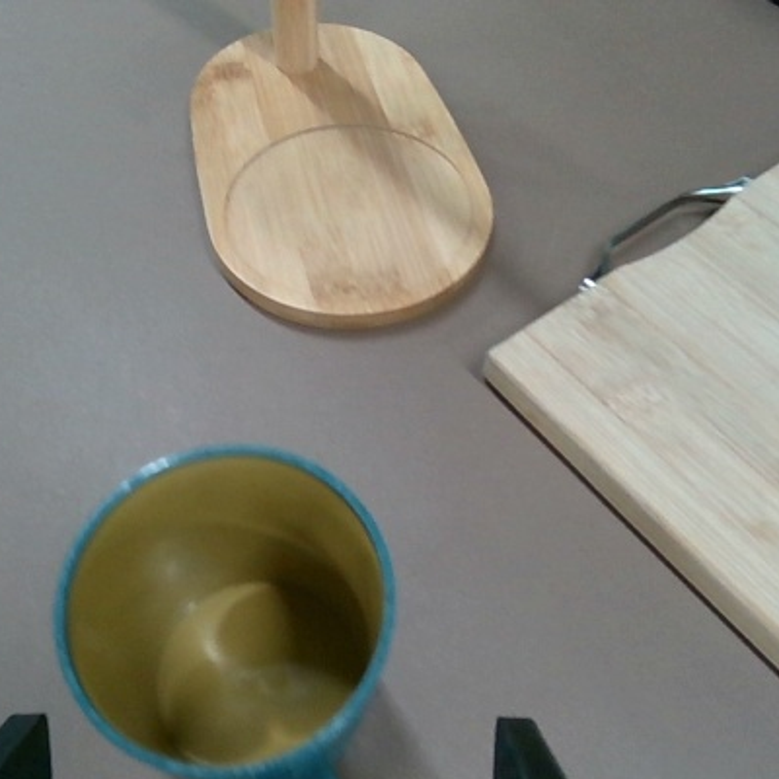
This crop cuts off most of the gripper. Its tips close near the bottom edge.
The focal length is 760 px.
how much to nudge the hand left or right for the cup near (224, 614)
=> 2.5cm left
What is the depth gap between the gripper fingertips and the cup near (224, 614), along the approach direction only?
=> about 11.2cm
